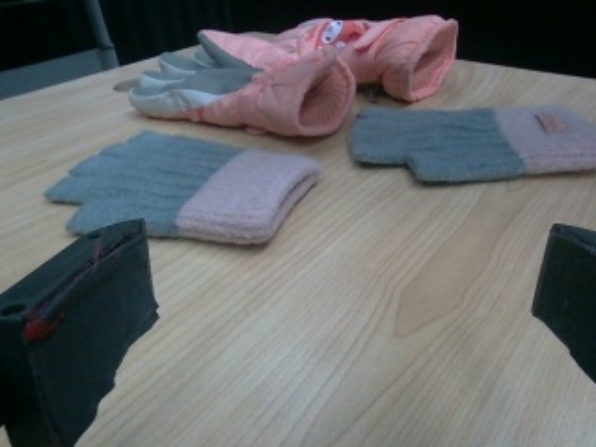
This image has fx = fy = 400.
Of the padded gloves at pixel <254, 79> and the spot at pixel <162, 172>, the more remote from the camera is the padded gloves at pixel <254, 79>.
The padded gloves at pixel <254, 79> and the knitted gloves at pixel <192, 192> are 12.1cm apart.
The depth at the spot at pixel <185, 94> is 32.0cm.
Between the spot at pixel <328, 38> and the knitted gloves at pixel <192, 192>, the one lying at greater depth is the spot at pixel <328, 38>.
The spot at pixel <101, 28> is more remote from the camera than the spot at pixel <576, 267> by 133.0cm.
The camera's distance to the spot at pixel <535, 356> comes out to 14.4cm.
The vector from the spot at pixel <185, 94> to the spot at pixel <576, 267> has a length of 30.3cm.
